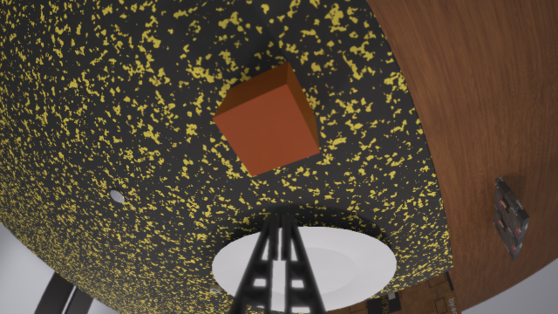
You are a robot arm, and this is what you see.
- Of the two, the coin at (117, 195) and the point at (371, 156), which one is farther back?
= coin at (117, 195)
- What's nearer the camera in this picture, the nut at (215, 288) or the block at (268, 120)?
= block
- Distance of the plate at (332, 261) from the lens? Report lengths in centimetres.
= 31.4
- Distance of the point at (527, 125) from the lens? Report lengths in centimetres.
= 106.1
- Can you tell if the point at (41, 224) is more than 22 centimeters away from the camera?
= Yep
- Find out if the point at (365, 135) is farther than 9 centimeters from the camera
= Yep
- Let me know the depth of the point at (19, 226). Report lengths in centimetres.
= 39.3
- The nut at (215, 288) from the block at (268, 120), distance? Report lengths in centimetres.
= 34.6
